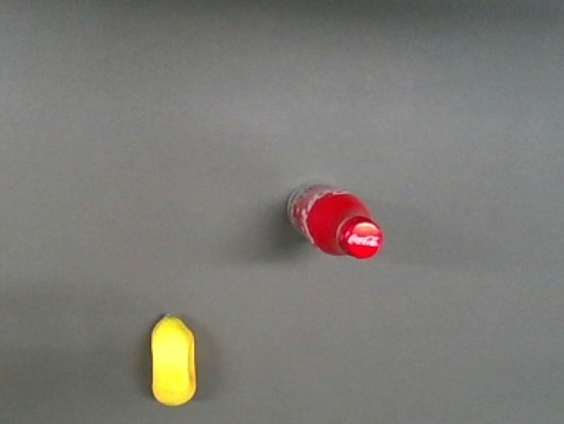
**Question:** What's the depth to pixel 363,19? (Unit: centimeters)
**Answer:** 59.3 cm

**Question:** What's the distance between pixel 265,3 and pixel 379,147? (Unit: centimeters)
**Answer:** 17.4 cm

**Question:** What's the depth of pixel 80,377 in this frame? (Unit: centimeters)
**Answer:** 59.8 cm

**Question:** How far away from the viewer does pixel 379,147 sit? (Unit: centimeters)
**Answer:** 61.0 cm

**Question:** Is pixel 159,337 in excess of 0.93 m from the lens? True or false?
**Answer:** false

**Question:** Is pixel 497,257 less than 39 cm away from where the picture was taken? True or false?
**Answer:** false

